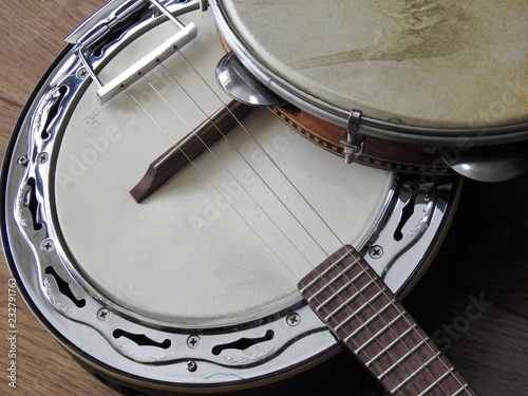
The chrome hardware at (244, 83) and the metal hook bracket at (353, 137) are 8.0 cm apart.
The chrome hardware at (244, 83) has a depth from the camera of 73.3 cm.
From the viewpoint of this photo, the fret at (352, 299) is 71.7 cm away.
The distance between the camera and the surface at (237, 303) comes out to 74.0 cm.
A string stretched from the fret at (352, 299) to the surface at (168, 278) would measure 12.0 cm.
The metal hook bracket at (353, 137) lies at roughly 70.1 cm from the camera.
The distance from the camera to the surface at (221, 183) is 77.6 cm.
